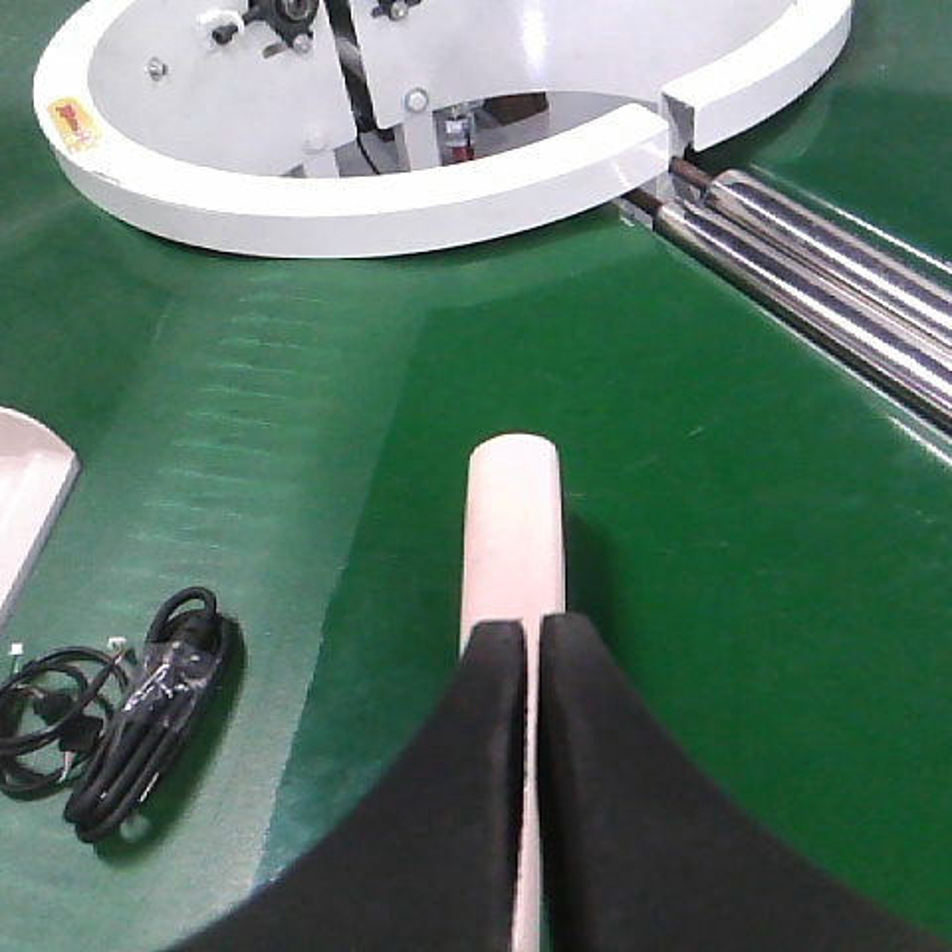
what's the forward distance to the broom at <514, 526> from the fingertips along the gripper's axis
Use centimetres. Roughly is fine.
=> roughly 24 centimeters
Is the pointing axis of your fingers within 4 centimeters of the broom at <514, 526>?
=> no
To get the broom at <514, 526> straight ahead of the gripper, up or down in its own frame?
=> down
